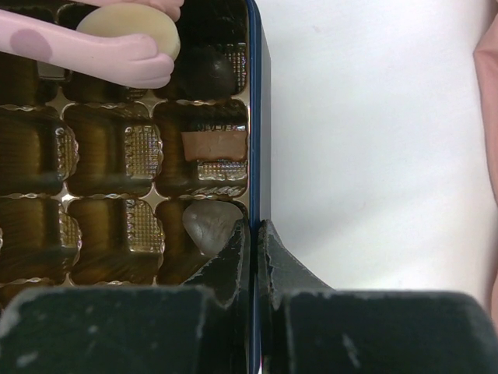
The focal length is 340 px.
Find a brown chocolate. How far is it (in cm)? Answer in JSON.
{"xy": [211, 146], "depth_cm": 17.3}
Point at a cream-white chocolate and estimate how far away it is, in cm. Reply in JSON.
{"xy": [124, 19], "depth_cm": 12.4}
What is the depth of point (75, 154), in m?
0.179
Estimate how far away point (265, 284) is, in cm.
7.9
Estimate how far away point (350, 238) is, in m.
0.279
